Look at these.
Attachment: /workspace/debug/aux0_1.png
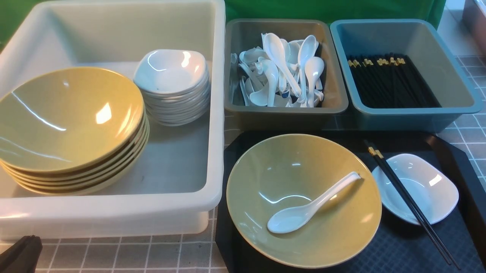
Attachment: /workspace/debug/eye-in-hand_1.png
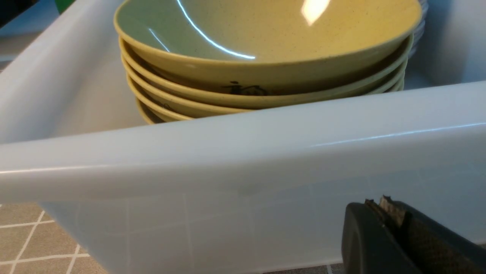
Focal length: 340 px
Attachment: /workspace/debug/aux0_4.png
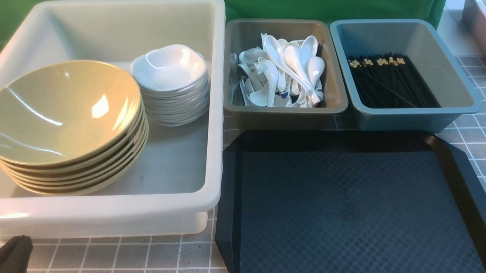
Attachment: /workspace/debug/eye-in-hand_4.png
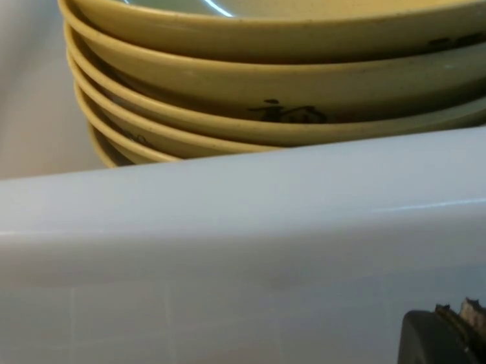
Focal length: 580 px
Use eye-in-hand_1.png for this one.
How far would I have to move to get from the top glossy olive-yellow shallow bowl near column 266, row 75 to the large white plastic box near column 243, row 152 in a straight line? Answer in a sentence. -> My estimate is 71mm.
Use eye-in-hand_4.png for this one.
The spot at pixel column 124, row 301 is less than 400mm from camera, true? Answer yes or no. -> Yes.
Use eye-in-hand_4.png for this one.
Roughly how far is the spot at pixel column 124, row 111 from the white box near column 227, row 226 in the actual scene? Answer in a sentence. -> The distance is about 109mm.
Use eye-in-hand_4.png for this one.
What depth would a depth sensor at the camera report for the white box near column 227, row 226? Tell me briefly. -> 128mm from the camera.
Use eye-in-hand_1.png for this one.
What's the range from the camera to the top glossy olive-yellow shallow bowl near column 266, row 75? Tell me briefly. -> About 184mm.
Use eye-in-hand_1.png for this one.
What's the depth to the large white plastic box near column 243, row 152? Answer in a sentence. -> The large white plastic box near column 243, row 152 sits about 127mm away.
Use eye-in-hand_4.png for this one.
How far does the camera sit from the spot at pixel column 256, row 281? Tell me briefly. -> About 132mm.
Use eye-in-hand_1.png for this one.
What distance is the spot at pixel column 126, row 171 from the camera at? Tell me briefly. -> Depth: 128mm.
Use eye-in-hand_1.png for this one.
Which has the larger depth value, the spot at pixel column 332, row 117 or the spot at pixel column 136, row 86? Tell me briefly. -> Looks like the spot at pixel column 136, row 86.
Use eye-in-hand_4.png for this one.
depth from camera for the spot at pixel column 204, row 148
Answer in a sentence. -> It's 208mm away.
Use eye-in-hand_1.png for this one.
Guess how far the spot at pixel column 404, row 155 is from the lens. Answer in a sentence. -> It's 128mm away.
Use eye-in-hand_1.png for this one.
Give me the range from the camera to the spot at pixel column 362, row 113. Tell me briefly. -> Somewhere near 135mm.
